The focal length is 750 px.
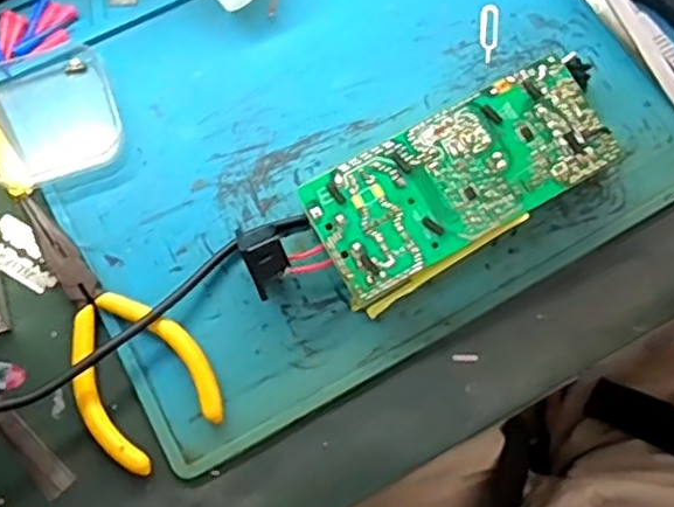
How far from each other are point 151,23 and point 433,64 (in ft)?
0.466

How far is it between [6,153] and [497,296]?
234 millimetres

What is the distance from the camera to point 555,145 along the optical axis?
325 millimetres

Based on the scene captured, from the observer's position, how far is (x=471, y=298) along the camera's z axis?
1.098ft

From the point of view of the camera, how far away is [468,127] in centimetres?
32.5

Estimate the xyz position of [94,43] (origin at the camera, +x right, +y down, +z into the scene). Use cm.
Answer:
(-11.9, -10.3, 36.2)

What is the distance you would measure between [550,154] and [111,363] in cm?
20.9

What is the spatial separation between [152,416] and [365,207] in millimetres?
125

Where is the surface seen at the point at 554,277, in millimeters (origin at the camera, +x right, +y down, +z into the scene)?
(97, 11, 338)

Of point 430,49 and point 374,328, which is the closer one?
point 374,328

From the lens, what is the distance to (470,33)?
37.3cm

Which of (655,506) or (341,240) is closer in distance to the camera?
(341,240)

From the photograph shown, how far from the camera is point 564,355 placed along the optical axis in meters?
0.330

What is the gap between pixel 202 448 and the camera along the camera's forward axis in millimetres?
312

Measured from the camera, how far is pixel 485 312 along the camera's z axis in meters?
0.333

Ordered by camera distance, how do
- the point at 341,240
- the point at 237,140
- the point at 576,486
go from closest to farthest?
the point at 341,240, the point at 237,140, the point at 576,486

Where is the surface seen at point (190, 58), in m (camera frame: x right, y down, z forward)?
(-0.072, -0.096, 0.365)

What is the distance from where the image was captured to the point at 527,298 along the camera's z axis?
33.6cm

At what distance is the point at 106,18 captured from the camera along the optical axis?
368 mm

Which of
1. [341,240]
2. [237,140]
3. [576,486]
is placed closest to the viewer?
[341,240]

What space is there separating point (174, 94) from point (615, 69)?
8.54 inches

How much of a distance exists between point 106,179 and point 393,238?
13.7cm

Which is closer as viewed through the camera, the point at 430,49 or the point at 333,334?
the point at 333,334
